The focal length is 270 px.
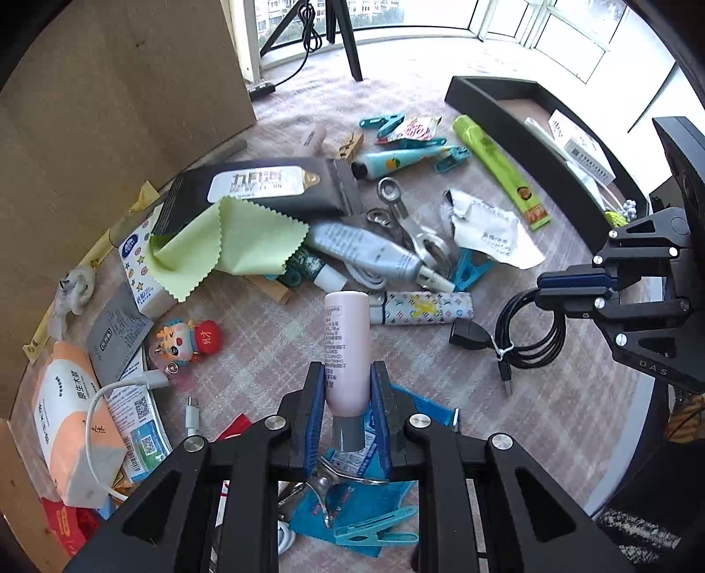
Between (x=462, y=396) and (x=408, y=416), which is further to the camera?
(x=462, y=396)

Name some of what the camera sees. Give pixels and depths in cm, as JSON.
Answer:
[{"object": "pink tube", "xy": [346, 347], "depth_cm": 11.1}, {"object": "cluttered plaid cloth", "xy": [439, 352], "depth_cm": 18.0}]

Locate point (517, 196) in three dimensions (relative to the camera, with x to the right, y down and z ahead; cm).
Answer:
(17.6, -10.7, 22.7)

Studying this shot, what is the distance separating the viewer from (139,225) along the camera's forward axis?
18.5 centimetres

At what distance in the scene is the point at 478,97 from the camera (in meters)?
0.24

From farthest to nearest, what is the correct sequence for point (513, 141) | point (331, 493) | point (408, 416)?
point (513, 141) > point (331, 493) > point (408, 416)

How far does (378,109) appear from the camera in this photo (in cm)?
26.7

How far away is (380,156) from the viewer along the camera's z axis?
0.20m

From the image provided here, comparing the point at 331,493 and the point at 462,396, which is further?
the point at 462,396

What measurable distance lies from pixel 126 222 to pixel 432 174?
0.974 feet

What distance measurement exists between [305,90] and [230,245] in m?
0.27

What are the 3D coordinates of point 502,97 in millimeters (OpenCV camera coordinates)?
(270, -353, 317)

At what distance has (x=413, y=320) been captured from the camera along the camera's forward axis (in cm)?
17.6

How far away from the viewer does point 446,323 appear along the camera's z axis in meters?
0.18

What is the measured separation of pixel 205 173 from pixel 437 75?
0.42 meters

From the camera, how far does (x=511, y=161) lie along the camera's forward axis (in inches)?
10.27

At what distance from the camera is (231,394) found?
0.526 feet

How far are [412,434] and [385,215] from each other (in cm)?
17.3
